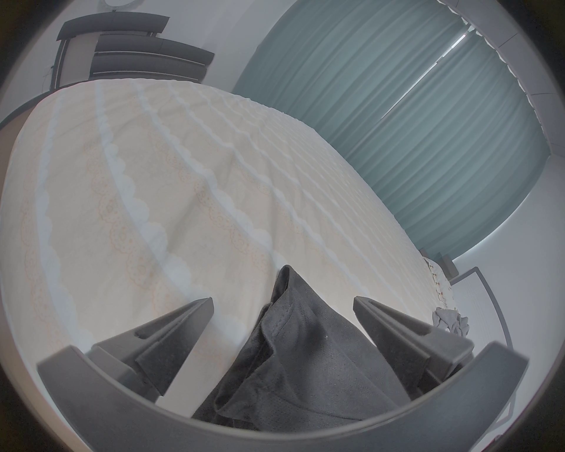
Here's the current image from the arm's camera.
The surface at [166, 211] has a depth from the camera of 10 cm.
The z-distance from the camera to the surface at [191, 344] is 6 cm.
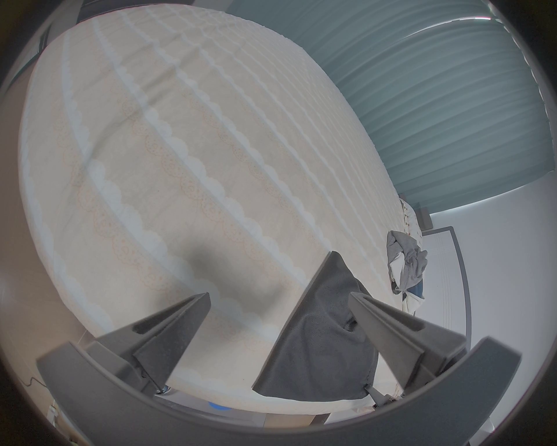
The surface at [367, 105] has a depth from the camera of 100 cm.
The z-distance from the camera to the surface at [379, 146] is 118 cm.
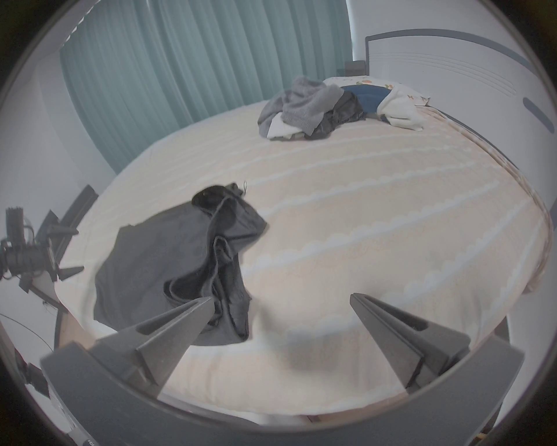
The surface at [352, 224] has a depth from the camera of 16 cm.
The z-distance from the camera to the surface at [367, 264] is 13 cm.
